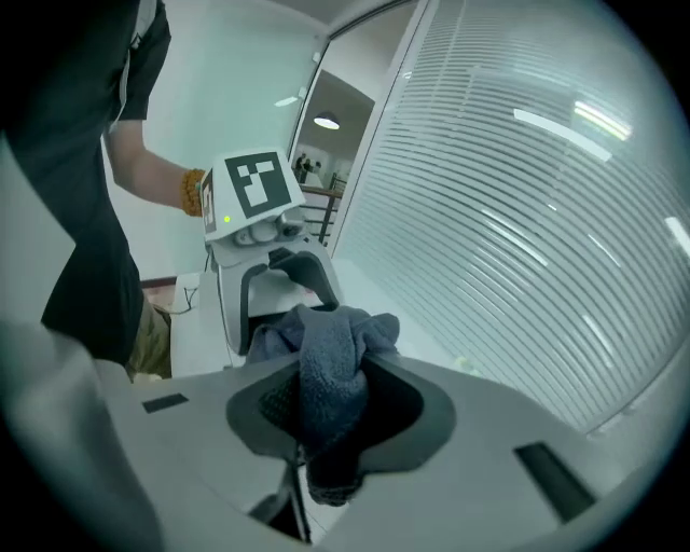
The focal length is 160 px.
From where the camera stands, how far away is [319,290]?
0.745 ft

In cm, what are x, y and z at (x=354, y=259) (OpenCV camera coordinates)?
(3.6, -5.7, 65.0)

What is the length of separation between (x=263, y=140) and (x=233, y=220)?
4.962 feet

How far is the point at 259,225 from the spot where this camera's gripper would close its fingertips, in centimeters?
12.4

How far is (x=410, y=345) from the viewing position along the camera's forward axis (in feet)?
0.759

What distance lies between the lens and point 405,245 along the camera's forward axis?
0.472m

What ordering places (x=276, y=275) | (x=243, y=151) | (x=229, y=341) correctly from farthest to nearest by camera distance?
(x=276, y=275) → (x=229, y=341) → (x=243, y=151)

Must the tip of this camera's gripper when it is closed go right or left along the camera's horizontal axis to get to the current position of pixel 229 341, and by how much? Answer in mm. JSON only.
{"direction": "left", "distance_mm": 98}

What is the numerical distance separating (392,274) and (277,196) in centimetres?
44.6

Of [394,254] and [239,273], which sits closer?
[239,273]

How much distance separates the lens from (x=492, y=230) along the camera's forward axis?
0.292 metres

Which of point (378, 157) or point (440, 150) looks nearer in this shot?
point (440, 150)

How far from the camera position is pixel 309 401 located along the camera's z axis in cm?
7.1

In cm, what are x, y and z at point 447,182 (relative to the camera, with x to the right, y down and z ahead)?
(26.9, -23.7, 35.2)

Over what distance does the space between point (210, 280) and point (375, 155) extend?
0.615 m

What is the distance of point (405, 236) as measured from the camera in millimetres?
470

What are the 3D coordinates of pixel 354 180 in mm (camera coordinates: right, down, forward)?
(35, -364, 587)

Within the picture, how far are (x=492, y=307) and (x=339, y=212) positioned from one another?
63.0 cm

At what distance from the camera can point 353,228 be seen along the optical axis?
63.6 centimetres

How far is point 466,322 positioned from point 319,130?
105.82 inches

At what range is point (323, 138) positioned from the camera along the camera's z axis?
6.327 ft

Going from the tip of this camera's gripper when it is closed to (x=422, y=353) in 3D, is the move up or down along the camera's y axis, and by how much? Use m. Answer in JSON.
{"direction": "down", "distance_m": 0.071}

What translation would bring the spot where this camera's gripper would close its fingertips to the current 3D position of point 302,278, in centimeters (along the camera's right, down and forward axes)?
(-5.8, -4.5, 13.5)

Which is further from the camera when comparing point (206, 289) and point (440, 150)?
point (440, 150)

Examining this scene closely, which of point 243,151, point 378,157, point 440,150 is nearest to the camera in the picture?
point 243,151

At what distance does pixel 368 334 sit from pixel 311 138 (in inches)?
104.89

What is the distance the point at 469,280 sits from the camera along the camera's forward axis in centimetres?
34.5
